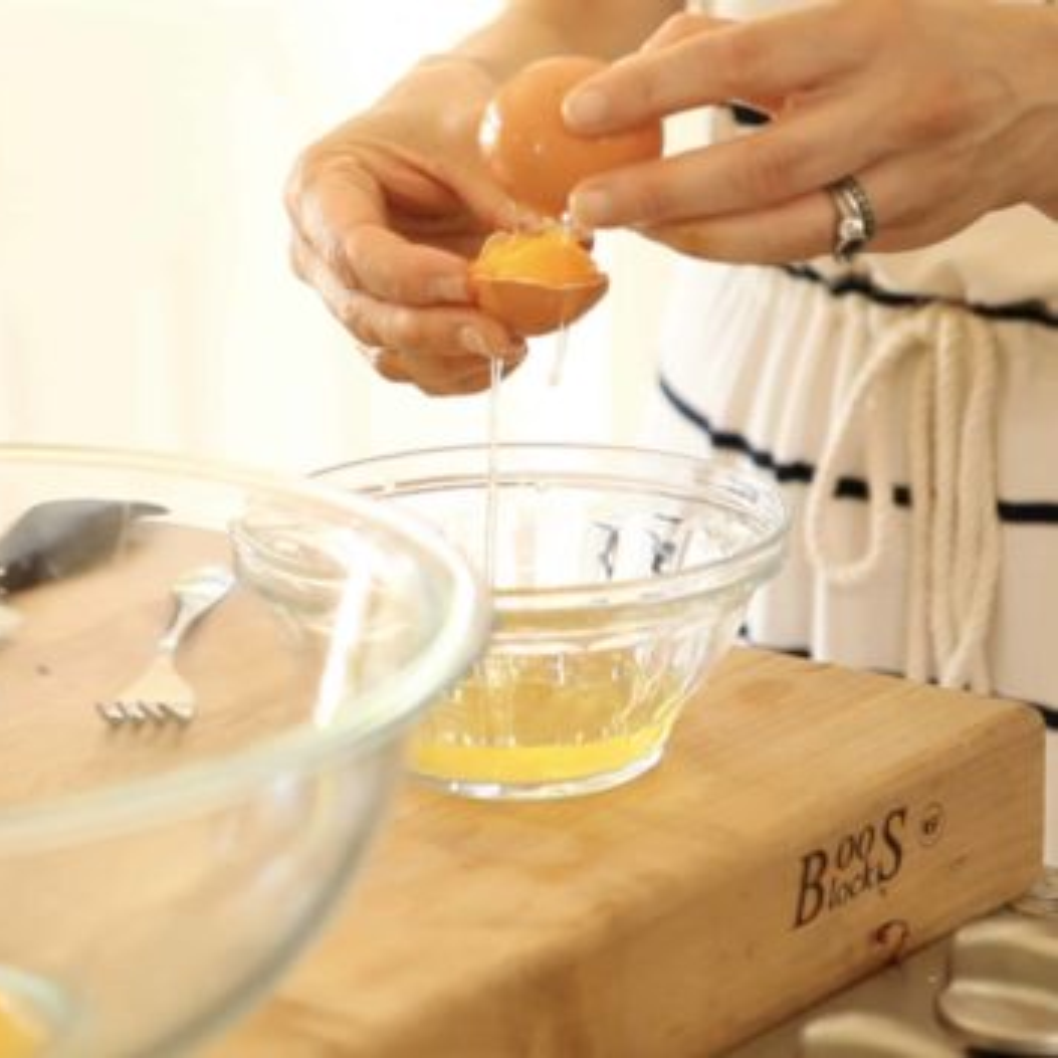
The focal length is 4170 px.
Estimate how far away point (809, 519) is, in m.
1.841
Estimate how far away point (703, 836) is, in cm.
129.9
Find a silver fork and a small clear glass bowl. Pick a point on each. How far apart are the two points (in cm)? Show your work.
Silver fork: pixel (164, 661), depth ≈ 133.6 cm
Small clear glass bowl: pixel (562, 601), depth ≈ 134.0 cm
Gap across the image ≈ 12.9 cm
Depth gap = 134.0 − 133.6 = 0.4 cm
Straight-line distance = √(gap across the image² + depth gap²) = √(12.9² + 0.4²) = 12.9 cm
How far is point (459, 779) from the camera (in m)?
1.337
